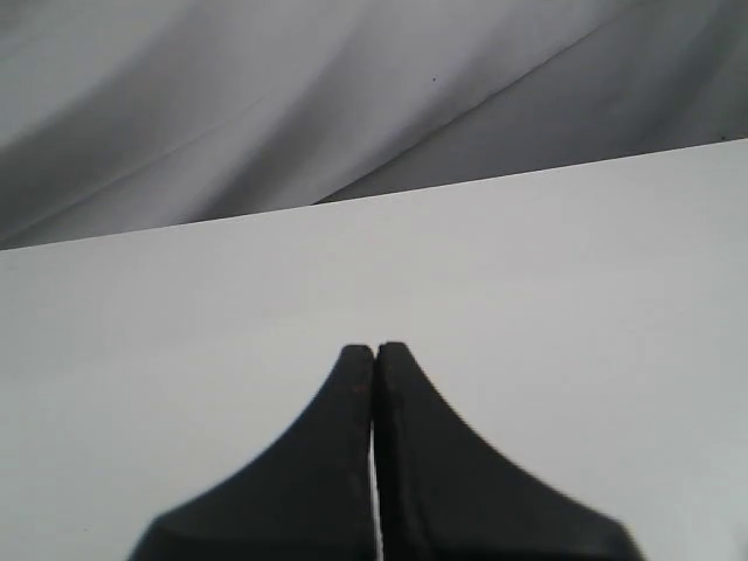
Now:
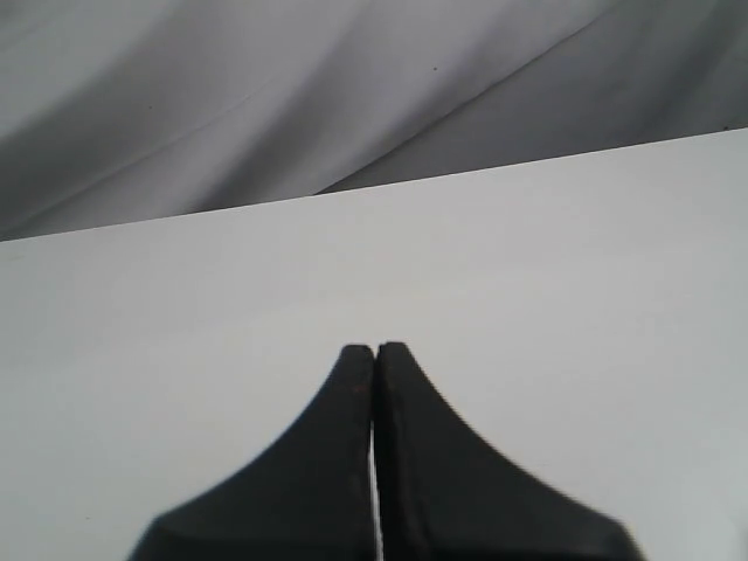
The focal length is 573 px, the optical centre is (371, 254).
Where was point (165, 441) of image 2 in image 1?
[161, 451]
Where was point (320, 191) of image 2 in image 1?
[319, 200]
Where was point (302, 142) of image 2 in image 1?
[301, 152]
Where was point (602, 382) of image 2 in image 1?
[606, 391]
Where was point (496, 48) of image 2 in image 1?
[494, 59]
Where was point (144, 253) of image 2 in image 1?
[142, 262]
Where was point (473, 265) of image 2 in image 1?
[474, 274]
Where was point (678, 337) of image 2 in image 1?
[682, 345]
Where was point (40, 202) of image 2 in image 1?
[38, 212]
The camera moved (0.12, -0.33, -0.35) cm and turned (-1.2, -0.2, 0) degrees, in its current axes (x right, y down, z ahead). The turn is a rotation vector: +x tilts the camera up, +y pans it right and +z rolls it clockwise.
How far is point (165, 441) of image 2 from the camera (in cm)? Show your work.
Match in image 1: (161, 451)
Lens distortion: small
Corrected for the turn = (161, 451) rotated by (1.2, 0.2, 0) degrees = (165, 437)
Disparity in y = 437 - 441 = -4 px, too small to triangulate
Estimated depth ~ 37.8 cm
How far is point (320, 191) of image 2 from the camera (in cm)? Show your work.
Match in image 1: (319, 200)
Lens distortion: small
Corrected for the turn = (319, 200) rotated by (1.2, 0.2, 0) degrees = (321, 188)
Disparity in y = 188 - 191 = -3 px, too small to triangulate
Estimated depth ~ 94.7 cm
